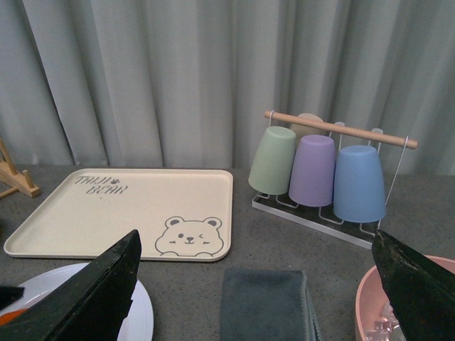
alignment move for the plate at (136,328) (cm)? 11.8 centimetres left; 26.0 centimetres down
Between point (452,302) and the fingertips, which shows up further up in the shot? the fingertips
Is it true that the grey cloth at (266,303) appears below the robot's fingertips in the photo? yes
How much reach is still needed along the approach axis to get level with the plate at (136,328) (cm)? 12.3 centimetres
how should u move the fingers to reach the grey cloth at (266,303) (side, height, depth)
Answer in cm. 4.3 centimetres right; 27.3 centimetres down; 16.6 centimetres forward
